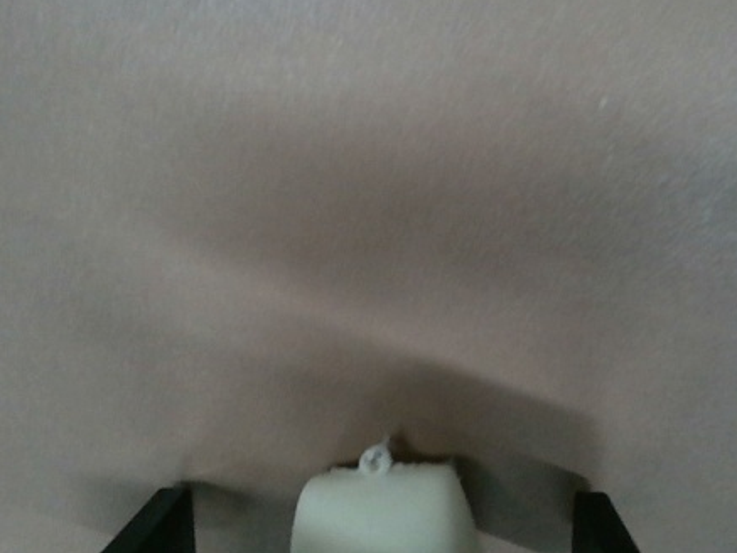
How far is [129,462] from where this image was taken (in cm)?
14.3

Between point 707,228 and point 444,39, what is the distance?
2.39 inches

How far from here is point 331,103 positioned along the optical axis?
0.388 ft

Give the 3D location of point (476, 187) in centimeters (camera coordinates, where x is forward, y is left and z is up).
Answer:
(12.1, -2.0, 1.6)

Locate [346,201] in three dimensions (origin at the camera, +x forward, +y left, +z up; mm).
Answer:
(123, 4, 14)

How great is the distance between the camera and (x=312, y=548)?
122 millimetres

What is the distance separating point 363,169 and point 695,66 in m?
0.062

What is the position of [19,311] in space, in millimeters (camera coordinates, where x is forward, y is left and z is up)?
(134, 69, -7)

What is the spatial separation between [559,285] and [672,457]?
0.154ft

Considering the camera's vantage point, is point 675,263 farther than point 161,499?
No

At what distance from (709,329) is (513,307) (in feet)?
0.131

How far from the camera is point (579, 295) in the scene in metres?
0.125

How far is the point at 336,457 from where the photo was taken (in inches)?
5.47

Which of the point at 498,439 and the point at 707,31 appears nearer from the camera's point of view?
the point at 707,31

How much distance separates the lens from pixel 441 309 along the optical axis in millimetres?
128

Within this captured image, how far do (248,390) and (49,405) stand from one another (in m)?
0.042

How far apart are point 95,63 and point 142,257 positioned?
3.6 centimetres

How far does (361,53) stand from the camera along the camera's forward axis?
115mm

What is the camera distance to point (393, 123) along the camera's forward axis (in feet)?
0.388

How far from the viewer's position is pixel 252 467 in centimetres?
14.1
